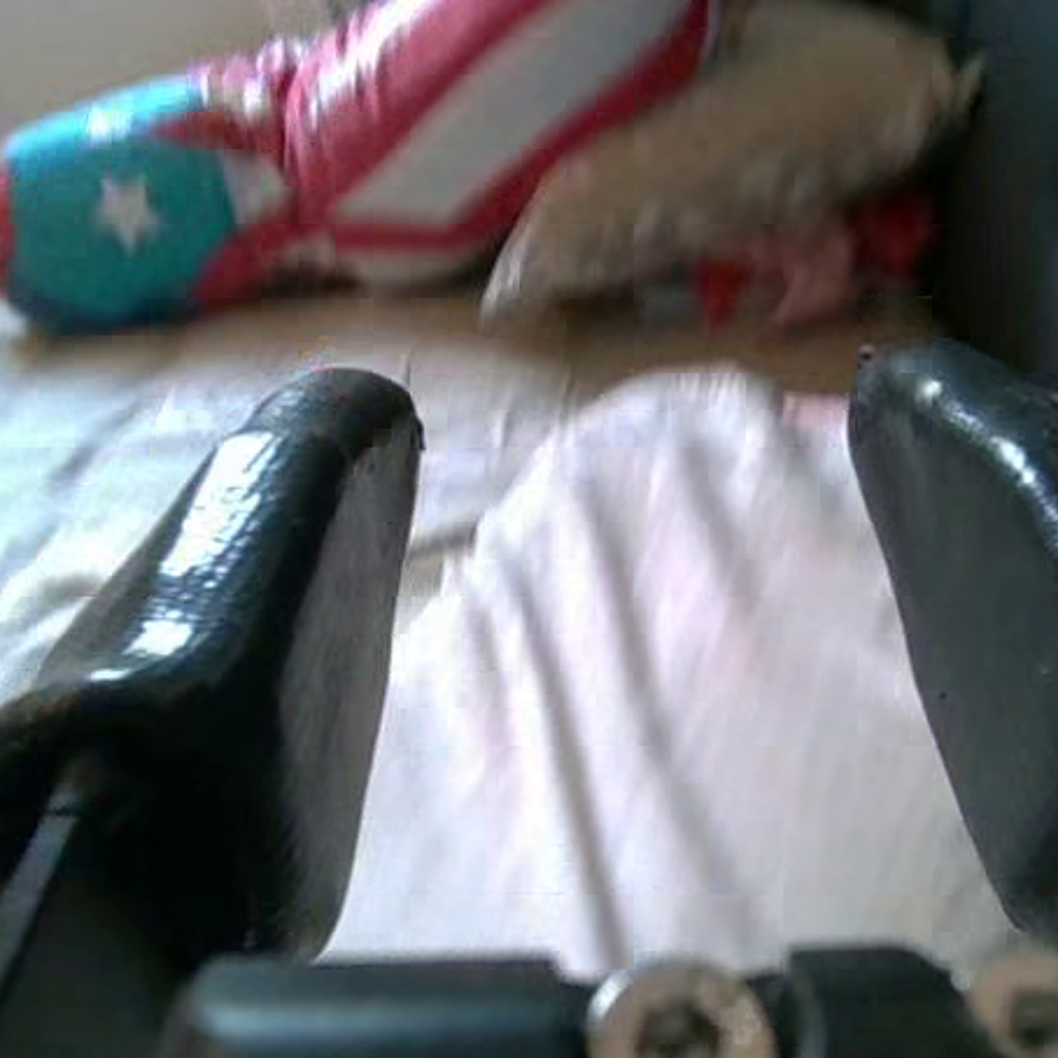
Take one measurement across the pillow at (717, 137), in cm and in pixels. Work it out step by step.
True size ≈ 37.9 cm
Opposite edges: (527, 210), (944, 50)
Size in the image = √((944 − 527)² + (210 − 50)²) = 447 px
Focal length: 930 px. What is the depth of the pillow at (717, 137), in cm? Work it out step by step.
Depth = focal length × true size / size in the image = 930 × 37.9 / 447 = 78.9 cm
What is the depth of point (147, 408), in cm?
89.1
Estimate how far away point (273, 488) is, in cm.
6.6
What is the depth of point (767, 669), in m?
0.409
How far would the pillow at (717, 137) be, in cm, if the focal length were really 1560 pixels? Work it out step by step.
Depth = focal length × true size / size in the image = 1560 × 37.9 / 447 = 132.3 cm
